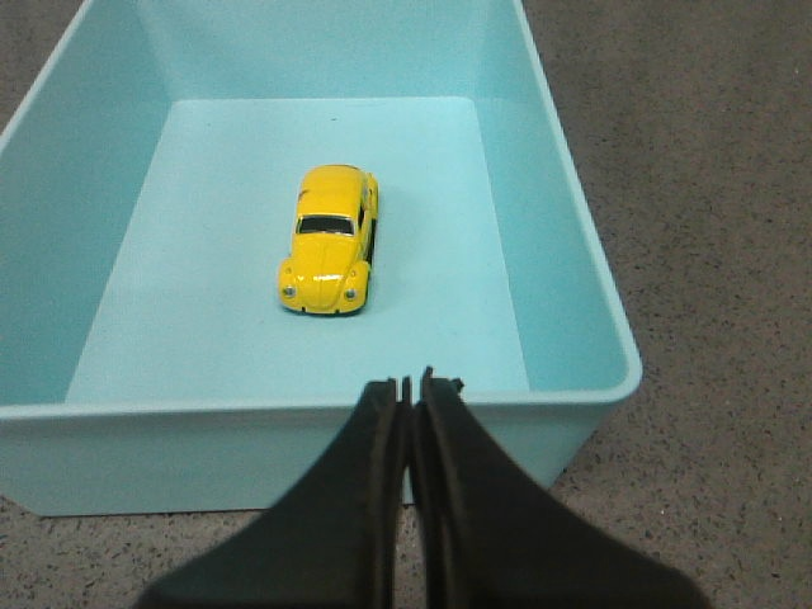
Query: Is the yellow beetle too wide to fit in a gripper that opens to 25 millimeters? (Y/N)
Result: Y
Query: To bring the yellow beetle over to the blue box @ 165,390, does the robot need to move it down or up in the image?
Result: down
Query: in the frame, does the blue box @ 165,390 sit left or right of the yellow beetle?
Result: left
